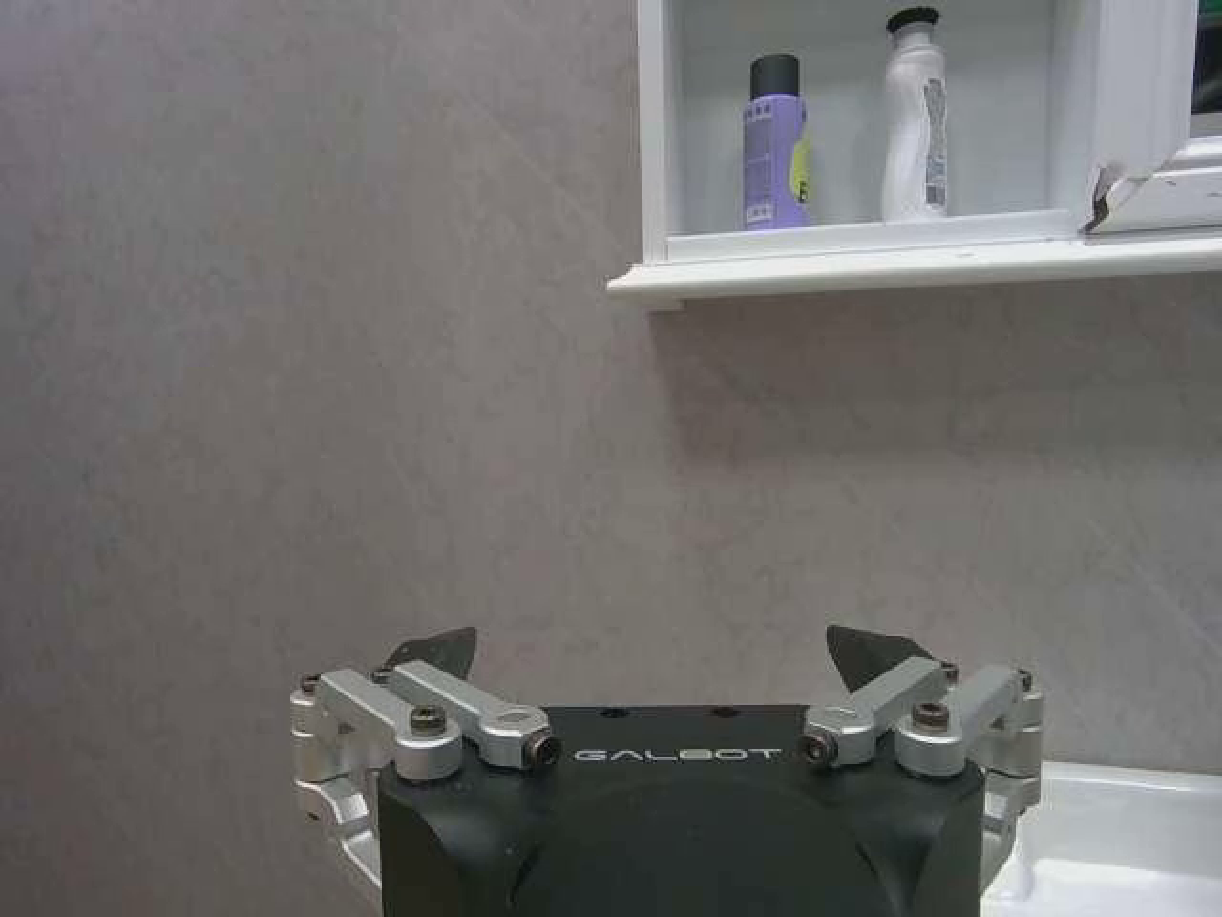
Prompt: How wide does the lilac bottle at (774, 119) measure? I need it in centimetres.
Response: 3.6 cm

